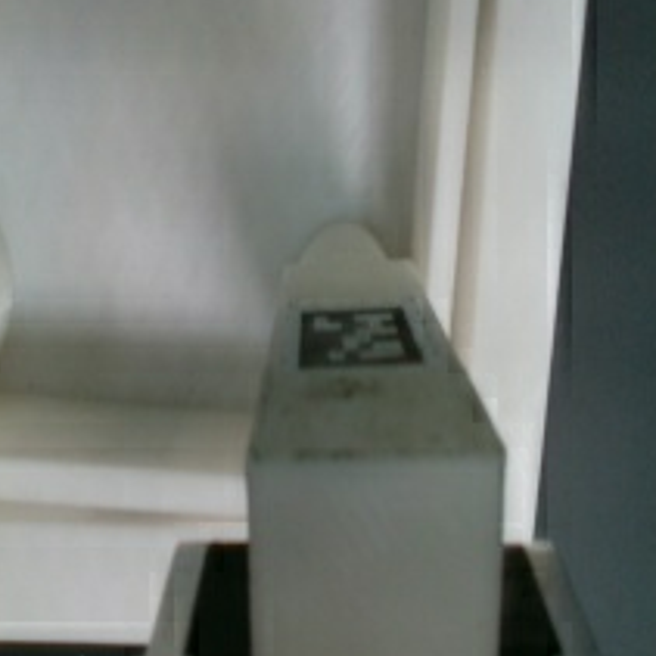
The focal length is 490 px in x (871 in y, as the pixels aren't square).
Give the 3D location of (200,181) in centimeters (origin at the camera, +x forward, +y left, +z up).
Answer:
(14.0, 3.6, 2.3)

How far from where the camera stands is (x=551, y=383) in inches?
6.16

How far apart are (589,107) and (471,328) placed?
0.058m

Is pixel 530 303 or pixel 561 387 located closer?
pixel 530 303

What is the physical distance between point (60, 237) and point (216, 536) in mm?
66

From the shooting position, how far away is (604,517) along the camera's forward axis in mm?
165

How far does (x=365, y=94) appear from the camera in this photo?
0.452 ft

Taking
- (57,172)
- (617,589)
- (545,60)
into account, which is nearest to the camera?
(545,60)

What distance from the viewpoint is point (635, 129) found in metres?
0.145

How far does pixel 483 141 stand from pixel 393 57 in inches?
1.29

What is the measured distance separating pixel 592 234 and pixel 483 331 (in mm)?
52

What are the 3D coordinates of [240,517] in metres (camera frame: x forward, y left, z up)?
(0.129, 0.023, -0.028)

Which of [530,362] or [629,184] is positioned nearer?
[530,362]

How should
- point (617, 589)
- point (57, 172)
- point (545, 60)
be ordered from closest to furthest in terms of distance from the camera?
1. point (545, 60)
2. point (57, 172)
3. point (617, 589)

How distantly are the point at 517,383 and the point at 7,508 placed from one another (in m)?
0.131

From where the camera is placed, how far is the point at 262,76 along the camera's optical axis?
136 millimetres

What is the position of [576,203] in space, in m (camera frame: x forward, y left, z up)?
(0.148, -0.075, 0.021)

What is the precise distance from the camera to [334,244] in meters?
0.138

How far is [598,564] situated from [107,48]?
178mm

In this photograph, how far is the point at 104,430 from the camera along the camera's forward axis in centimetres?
13.7

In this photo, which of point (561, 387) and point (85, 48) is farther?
point (561, 387)

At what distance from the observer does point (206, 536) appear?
12.9 centimetres

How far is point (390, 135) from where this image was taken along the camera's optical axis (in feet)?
0.459
